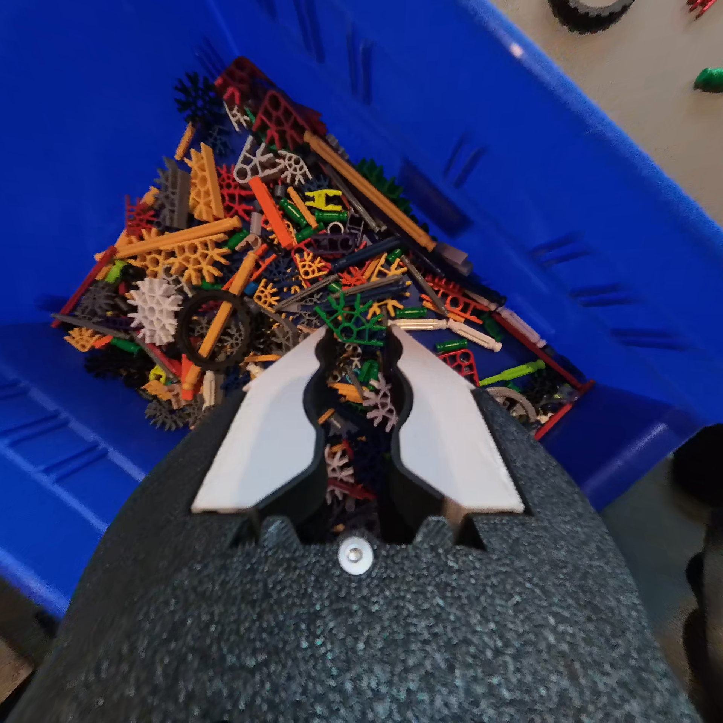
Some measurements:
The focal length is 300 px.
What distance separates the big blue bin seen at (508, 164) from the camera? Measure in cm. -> 9.4 cm
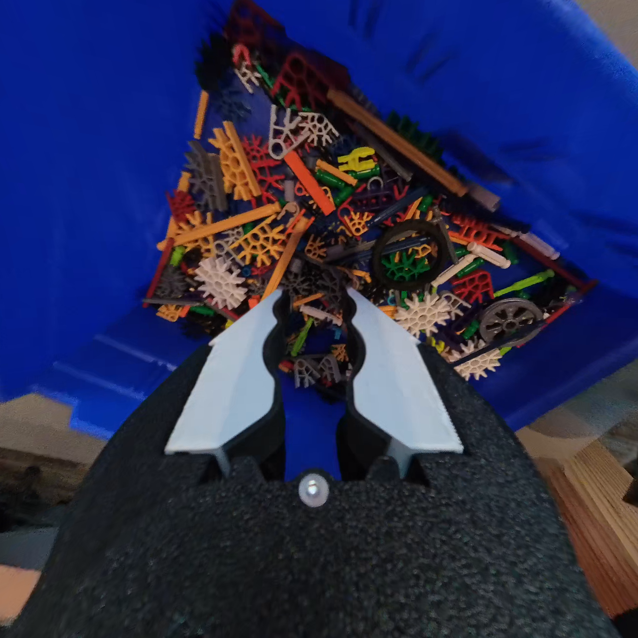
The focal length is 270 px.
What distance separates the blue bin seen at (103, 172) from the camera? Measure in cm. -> 11.2 cm
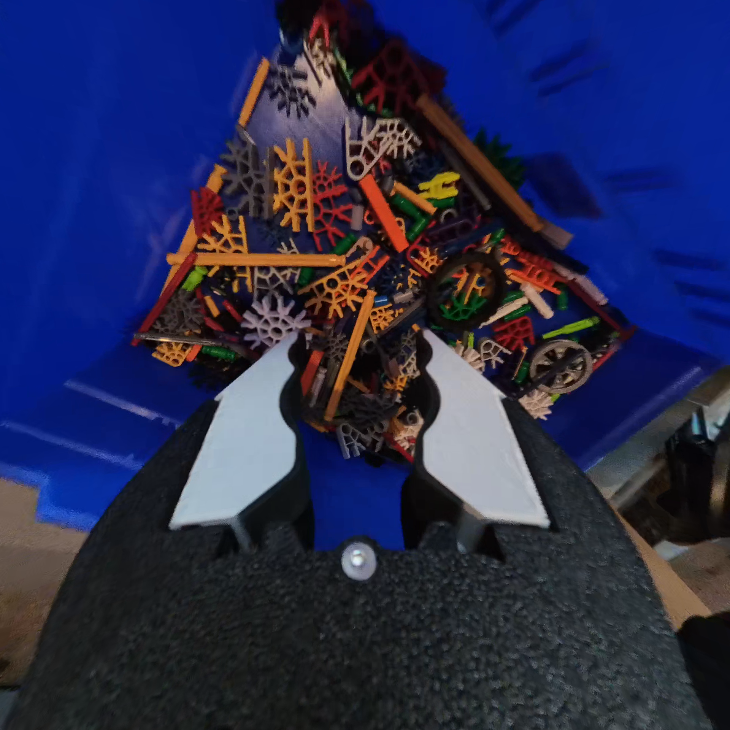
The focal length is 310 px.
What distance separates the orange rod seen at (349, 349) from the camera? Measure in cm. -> 18.1 cm
